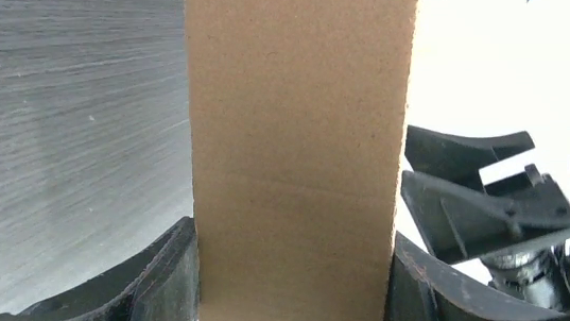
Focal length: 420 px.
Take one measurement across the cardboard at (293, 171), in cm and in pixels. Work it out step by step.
Real span: about 5.6 cm
Edges: (193, 171), (398, 171)
Span in the image = 398 - 193 = 205 px
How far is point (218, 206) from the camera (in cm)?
12.0
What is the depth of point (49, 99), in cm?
19.7
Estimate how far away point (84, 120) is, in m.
0.221
